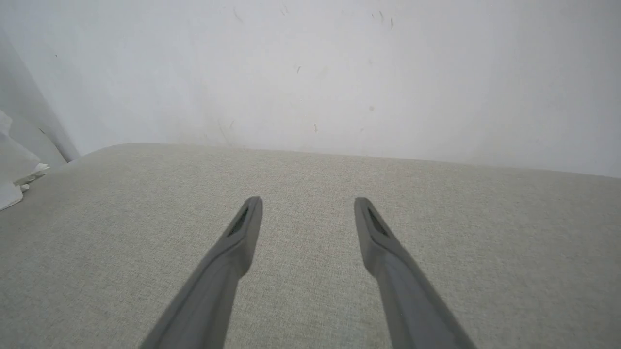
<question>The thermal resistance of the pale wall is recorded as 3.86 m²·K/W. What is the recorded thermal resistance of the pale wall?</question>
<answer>3.86 m²·K/W.</answer>
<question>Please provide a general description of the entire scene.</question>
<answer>The view shows a broad, plain grey-beige surface with a fabric-like texture, set before a pale wall bearing small marks. Two dark gripper fingers extend upward from the lower edge, and nothing is held between them. A white object is partly visible at the left edge.</answer>
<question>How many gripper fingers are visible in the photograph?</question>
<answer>Two gripper fingers are visible.</answer>
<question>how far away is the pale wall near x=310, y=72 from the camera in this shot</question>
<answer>491 millimetres.</answer>
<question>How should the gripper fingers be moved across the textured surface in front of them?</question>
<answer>Slowly and gently, without scraping it.</answer>
